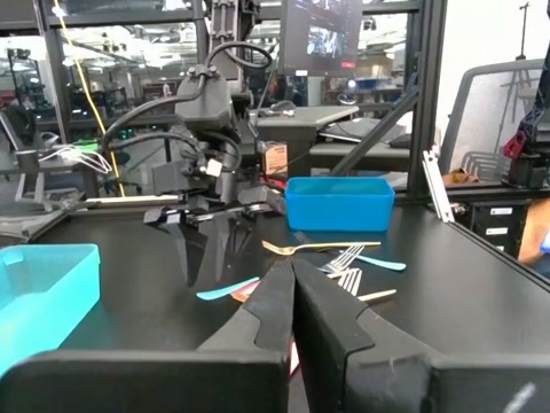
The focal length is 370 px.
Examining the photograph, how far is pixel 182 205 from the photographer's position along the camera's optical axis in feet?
1.438

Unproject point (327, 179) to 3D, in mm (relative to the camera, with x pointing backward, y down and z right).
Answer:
(-719, -51, 98)

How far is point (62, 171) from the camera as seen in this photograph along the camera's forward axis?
2065 millimetres

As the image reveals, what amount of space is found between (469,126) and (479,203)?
643 mm

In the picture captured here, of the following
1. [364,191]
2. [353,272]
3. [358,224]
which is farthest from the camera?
[364,191]

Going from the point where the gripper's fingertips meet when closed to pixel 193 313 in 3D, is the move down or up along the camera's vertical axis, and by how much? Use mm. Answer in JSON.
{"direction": "down", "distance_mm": 100}

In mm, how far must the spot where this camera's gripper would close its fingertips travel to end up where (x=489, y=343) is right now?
333

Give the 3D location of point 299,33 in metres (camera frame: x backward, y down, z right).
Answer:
(-1.030, -0.475, 0.066)

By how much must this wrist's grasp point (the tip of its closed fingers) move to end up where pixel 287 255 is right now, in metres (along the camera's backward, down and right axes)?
(-0.442, 0.052, 0.013)

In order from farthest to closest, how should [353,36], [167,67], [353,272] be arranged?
[167,67], [353,36], [353,272]

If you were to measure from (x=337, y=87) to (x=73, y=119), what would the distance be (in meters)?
2.433

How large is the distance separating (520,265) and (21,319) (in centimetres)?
57.7

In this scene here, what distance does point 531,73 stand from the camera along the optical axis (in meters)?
1.112

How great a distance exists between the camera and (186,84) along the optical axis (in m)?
0.405

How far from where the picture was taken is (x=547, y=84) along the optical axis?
28.42 inches

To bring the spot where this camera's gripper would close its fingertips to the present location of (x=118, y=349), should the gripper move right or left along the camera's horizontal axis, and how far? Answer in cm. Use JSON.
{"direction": "left", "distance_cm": 15.9}

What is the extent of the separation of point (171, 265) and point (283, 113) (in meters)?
0.872

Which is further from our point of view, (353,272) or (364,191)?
(364,191)

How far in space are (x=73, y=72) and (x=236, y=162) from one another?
3.500m

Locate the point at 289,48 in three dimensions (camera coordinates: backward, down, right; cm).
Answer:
(-100.7, -42.5, 3.7)

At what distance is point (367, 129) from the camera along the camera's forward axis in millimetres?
1208

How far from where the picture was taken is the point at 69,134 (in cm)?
325.1

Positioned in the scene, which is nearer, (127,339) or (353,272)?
(127,339)

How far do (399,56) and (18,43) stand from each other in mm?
3384

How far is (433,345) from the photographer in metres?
0.353

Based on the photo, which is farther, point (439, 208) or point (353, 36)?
point (353, 36)

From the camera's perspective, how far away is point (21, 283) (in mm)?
459
